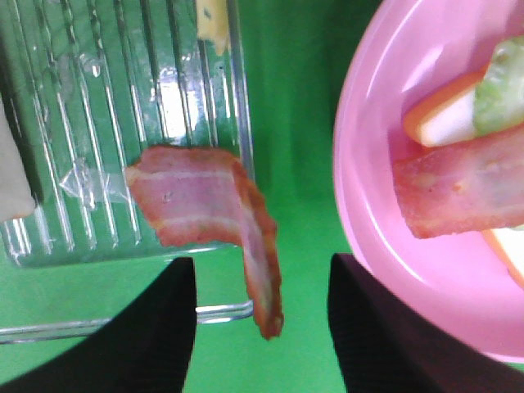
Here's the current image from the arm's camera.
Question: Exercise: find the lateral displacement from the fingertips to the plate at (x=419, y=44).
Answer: Right by 2.7 in

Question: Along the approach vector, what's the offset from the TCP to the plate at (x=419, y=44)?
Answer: 3.1 in

